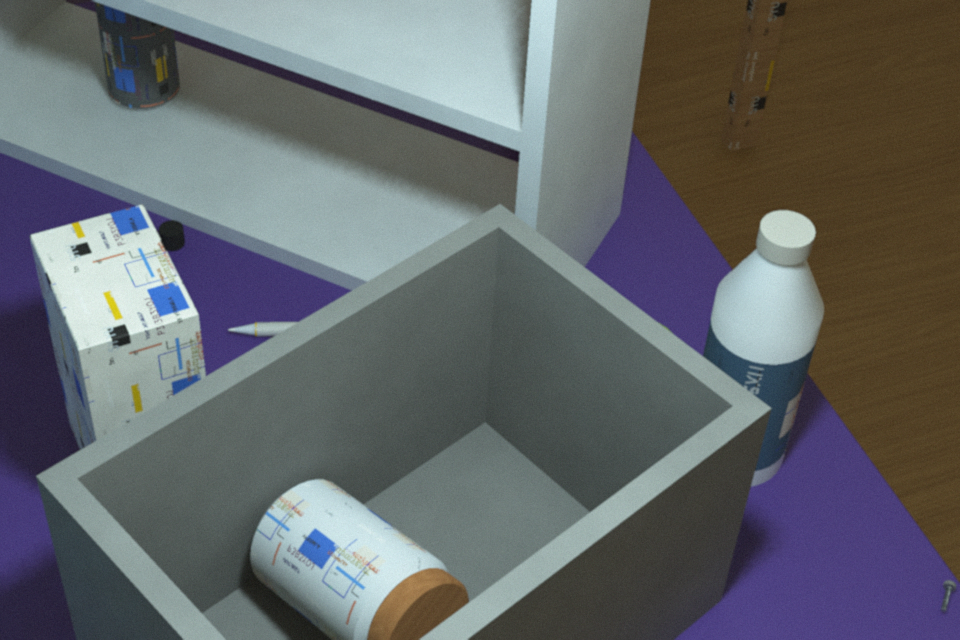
(1) Between the box at pixel <116, 320> and the surface at <291, 554>, what's the distance? (in metres) Leave out the unit.
Solution: 0.155
(2) Length of the straight line joining the cap at pixel <172, 235> and the bottle at pixel <769, 327>? (in metres) Leave out the unit.
Solution: 0.431
(3) Of the surface at <291, 554> and the cap at pixel <172, 235>, which is a longer way from the camera?
Solution: cap at pixel <172, 235>
(4) Depth to the jar at pixel <350, 567>, please. (in metres) Leave out the unit.
Solution: 0.839
(5) How far from the surface at <618, 546> is the jar at pixel <350, 567>? (in metres) Leave out the unit.
Solution: 0.152
(6) Camera-to-surface at <618, 546> range? (in metres) Leave out the unit.
Solution: 0.770
(7) Check whether the distance from the camera to the surface at <449, 207> is below 0.71 metres.
Solution: No.
(8) Of the two, the surface at <378, 604> and the surface at <489, 331>, which one is farther back?
Solution: surface at <489, 331>
